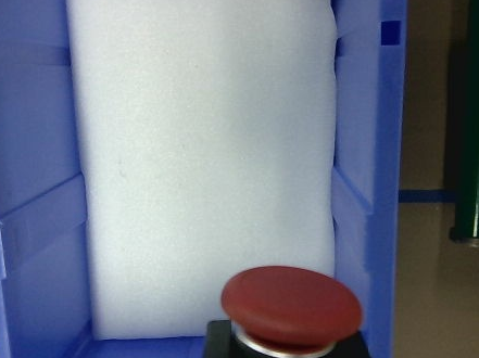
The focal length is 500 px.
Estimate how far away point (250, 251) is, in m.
0.35
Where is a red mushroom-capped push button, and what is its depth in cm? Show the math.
Pixel: (291, 308)
Opposite edges: (222, 301), (361, 316)
Size in the image = sqrt((361 - 222)^2 + (316 - 301)^2) = 140 px
Actual size: about 3.6 cm
Distance = focal length * actual size / size in the image = 500 * 3.6 / 140 = 12.9 cm
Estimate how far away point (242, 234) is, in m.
0.35
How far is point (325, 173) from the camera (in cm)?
33.8
